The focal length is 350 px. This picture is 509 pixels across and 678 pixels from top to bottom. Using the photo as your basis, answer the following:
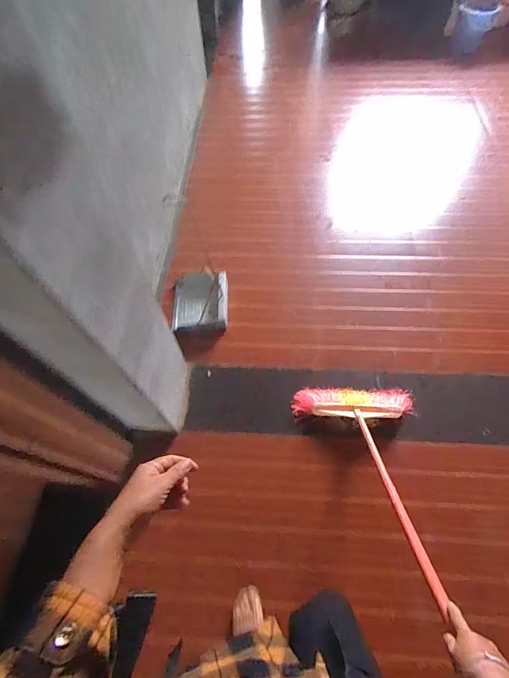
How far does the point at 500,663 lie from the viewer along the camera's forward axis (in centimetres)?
41.0

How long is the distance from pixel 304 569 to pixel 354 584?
16.9 cm

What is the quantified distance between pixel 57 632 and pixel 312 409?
104.1 cm

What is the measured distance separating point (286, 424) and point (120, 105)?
1.274 m

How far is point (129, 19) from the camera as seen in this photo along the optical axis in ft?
3.882

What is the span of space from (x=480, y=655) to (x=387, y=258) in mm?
1544

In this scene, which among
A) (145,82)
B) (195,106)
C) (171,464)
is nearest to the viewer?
(171,464)

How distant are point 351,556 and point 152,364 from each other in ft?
2.947

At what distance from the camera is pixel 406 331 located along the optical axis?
4.781 ft

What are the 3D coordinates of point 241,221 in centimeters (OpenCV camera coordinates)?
(-6.9, -63.4, 189.0)

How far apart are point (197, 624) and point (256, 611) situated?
18.1cm

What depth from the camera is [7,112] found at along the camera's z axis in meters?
0.449

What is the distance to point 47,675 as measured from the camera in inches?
10.74

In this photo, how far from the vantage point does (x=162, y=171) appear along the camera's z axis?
1.499m

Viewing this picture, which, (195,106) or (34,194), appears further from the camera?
(195,106)

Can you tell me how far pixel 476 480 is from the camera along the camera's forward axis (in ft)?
3.780

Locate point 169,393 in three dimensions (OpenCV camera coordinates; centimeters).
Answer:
(-27.7, 17.5, 113.1)

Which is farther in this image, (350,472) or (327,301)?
(327,301)

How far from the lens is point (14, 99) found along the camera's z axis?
463 mm

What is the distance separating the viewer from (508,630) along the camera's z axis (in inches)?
41.81

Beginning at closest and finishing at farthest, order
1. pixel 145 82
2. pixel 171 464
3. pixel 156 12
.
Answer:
pixel 171 464 < pixel 145 82 < pixel 156 12

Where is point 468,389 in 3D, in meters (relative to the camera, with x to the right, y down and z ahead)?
(0.788, 0.187, 1.283)
